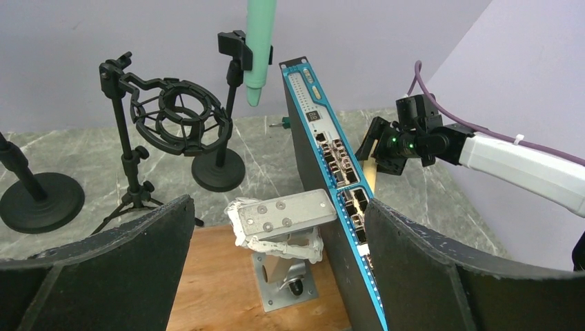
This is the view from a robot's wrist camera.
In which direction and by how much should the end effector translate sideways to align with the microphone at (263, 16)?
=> Left by 30 mm.
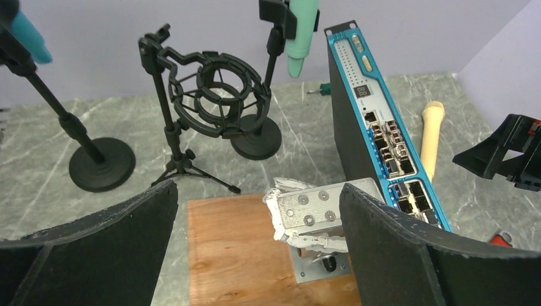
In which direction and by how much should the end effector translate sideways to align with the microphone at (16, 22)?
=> Left by 254 mm.
